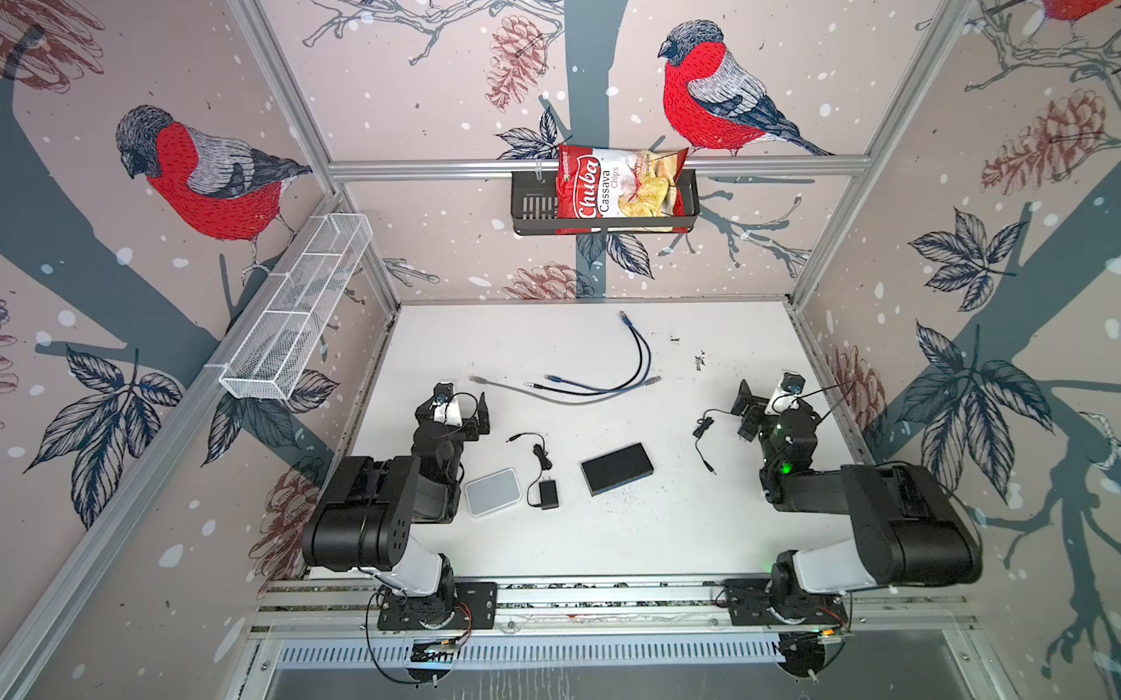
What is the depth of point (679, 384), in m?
1.06
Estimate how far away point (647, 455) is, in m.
0.91
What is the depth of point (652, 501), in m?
0.87
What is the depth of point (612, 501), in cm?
86.8
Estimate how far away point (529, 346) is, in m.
1.14
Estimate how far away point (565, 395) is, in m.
1.03
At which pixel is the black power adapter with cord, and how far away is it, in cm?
(547, 487), 86.6 cm
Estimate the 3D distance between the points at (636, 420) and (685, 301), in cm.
47.2
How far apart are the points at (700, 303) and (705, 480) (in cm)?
56.1
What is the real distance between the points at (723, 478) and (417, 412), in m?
0.66
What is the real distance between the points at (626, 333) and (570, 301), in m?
0.22
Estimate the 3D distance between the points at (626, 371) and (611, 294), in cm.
29.9
